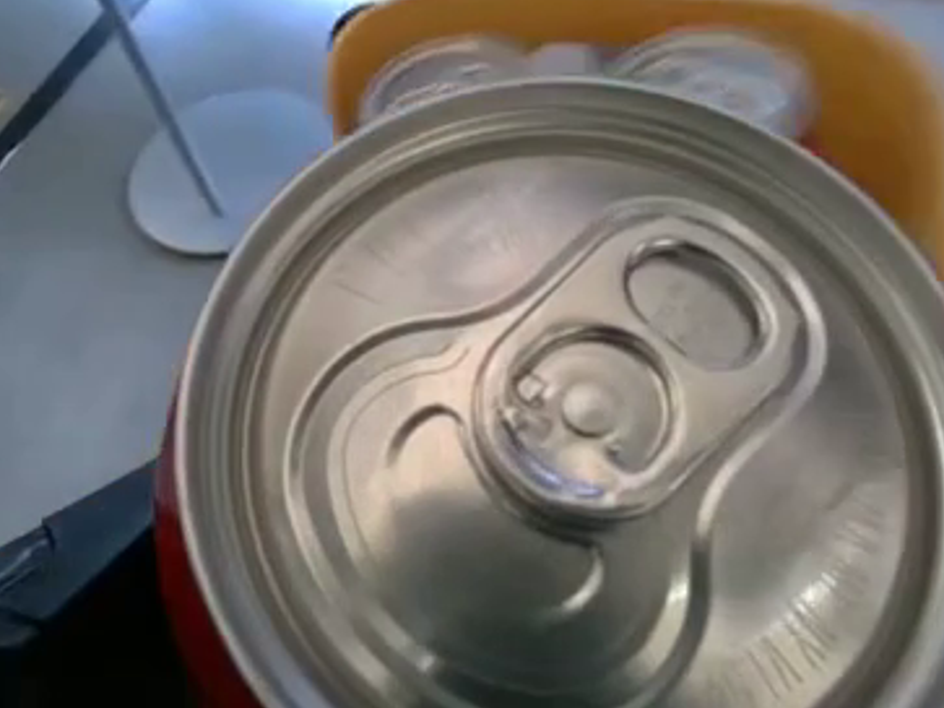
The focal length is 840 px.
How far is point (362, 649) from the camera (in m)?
0.05
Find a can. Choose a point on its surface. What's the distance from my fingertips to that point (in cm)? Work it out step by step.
Where the fingertips would meet: at (480, 468), depth ~ 11.0 cm
Can: at (721, 66), depth ~ 23.6 cm
Ahead = object depth - fingertip depth = 23.6 - 11.0 = 12.6 cm
Right of the fingertips ~ 8.0 cm
Down from the fingertips ~ -9.1 cm
Straight-line distance = sqrt(ahead**2 + right**2 + down**2) = sqrt(12.6**2 + 8.0**2 + (-9.1)**2) = 17.5 cm
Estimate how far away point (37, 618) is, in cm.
5.9
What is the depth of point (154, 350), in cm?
140.4
